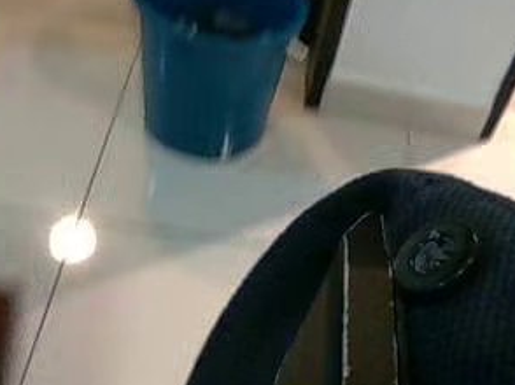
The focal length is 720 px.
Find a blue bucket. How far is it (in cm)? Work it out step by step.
Pixel: (230, 74)
Endpoints: (143, 28), (278, 78)
Size in the image = √((278 - 143)² + (78 - 28)²) = 144 px
True size ≈ 20.9 cm
Depth = focal length · true size / size in the image = 720 · 20.9 / 144 = 104.5 cm
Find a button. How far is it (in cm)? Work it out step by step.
Pixel: (437, 258)
Endpoints: (405, 290), (468, 227)
Size in the image = √((468 - 405)² + (290 - 227)²) = 89 px
True size ≈ 1.0 cm
Depth = focal length · true size / size in the image = 720 · 1.0 / 89 = 8.1 cm
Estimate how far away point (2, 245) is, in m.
0.929
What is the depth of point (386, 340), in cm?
7.3
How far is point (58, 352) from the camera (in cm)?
85.5
